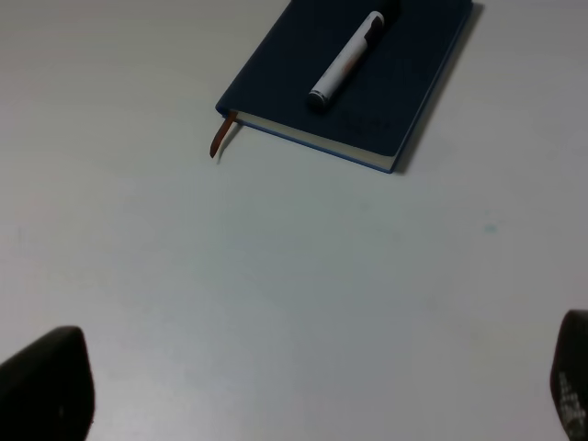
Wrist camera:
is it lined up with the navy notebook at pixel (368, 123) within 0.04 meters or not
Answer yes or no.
no

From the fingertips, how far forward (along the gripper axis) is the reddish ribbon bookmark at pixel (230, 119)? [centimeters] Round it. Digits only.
34

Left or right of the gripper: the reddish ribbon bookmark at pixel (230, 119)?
left

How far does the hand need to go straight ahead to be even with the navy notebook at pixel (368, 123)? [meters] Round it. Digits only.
0.31

